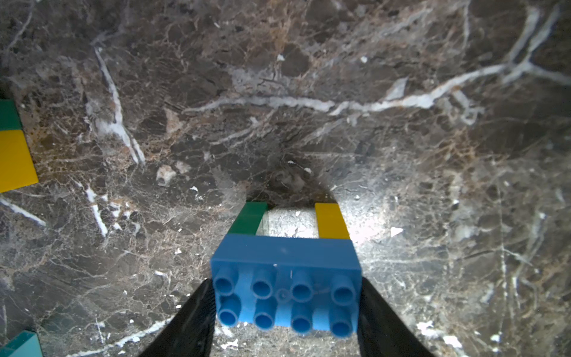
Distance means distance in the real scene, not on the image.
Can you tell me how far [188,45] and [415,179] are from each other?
15.8 cm

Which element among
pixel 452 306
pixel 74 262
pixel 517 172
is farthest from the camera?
pixel 74 262

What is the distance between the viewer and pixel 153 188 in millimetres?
147

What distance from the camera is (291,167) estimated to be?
0.131 metres

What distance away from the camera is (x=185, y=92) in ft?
0.414

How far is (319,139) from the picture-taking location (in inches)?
4.89

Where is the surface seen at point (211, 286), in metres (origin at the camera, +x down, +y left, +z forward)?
(0.046, 0.030, 0.087)

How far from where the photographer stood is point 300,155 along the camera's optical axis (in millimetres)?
128

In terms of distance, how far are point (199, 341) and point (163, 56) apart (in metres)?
0.142

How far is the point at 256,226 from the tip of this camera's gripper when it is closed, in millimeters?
31

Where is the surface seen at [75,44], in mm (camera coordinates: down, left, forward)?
(-76, 130, 126)

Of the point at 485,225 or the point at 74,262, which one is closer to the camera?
the point at 485,225

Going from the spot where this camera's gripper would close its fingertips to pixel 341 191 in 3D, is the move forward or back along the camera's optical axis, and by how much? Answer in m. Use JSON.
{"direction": "forward", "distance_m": 0.036}

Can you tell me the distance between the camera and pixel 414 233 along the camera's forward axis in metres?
0.133

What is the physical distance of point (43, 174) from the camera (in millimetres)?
155

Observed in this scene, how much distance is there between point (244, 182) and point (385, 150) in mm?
92

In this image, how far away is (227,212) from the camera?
0.145 m

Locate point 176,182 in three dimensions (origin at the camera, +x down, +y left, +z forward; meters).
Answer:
(0.006, 0.075, 0.143)

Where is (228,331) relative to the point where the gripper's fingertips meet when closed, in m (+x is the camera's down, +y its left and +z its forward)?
(0.079, 0.046, 0.080)

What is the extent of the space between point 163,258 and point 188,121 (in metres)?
0.108

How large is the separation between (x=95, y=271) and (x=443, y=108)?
285 millimetres

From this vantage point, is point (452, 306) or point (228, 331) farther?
point (228, 331)

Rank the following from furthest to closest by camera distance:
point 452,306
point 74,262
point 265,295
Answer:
point 74,262
point 452,306
point 265,295

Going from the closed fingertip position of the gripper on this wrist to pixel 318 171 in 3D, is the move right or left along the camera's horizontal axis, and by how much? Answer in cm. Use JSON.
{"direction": "right", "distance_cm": 2.4}

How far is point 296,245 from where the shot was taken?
0.091m

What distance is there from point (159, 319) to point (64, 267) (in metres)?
0.094
